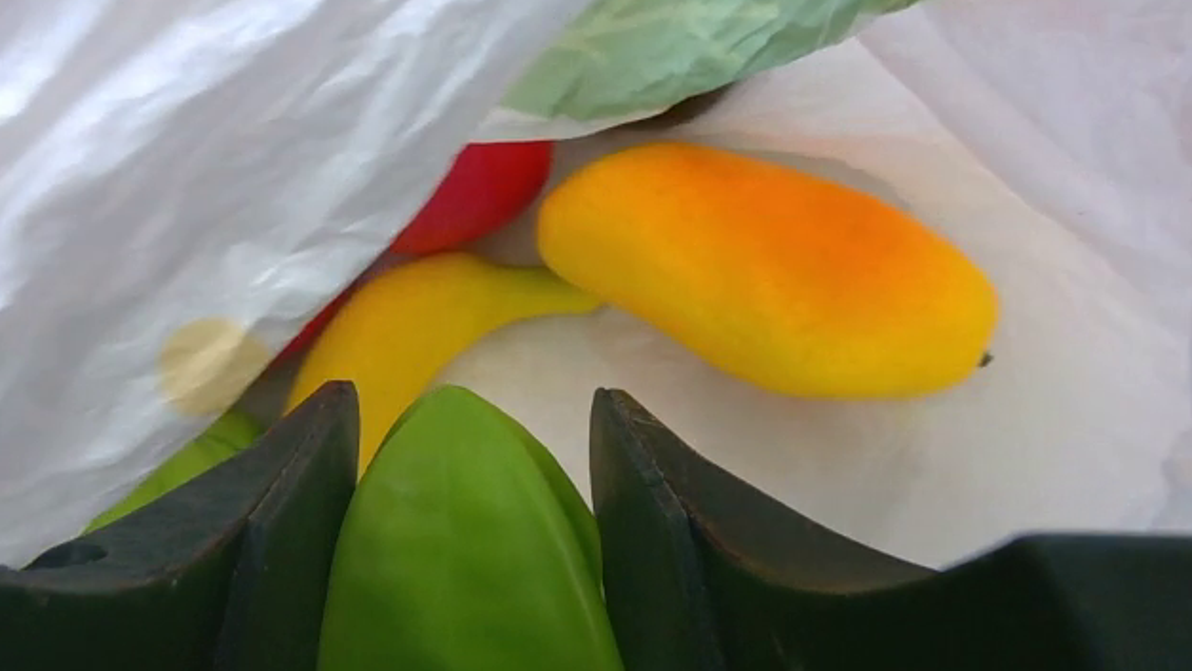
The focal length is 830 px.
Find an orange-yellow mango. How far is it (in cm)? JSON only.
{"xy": [772, 267], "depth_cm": 20.5}
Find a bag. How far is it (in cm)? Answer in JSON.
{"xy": [1057, 116], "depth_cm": 24.3}
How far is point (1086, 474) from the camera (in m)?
0.224
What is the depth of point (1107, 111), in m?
0.241
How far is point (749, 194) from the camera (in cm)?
21.5
